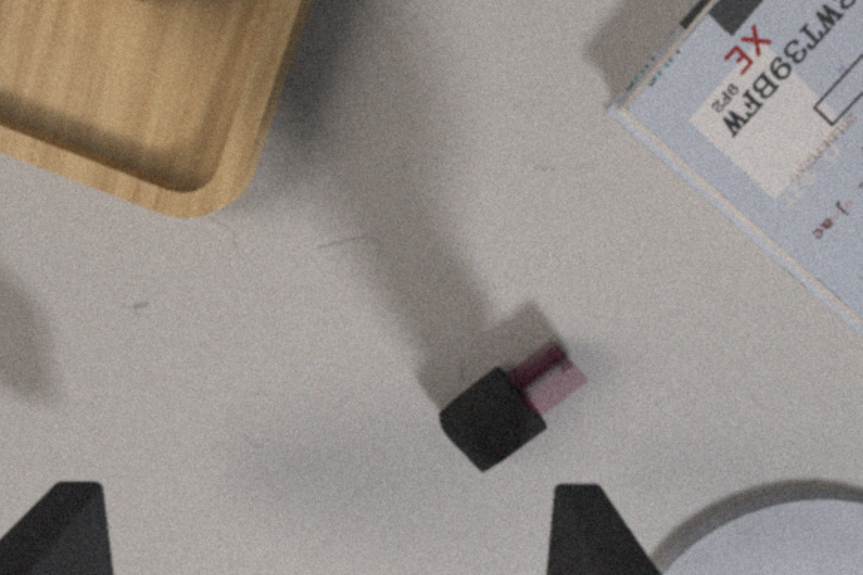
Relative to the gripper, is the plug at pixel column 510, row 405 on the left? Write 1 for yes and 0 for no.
0

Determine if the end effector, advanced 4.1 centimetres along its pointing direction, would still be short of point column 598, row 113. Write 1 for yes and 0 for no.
0

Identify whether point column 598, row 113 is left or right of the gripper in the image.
Right!

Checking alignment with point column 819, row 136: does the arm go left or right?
The answer is right.

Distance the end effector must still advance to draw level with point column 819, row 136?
Looks like 1.4 centimetres.

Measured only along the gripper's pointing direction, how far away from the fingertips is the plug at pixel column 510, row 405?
1.7 centimetres along the approach axis.

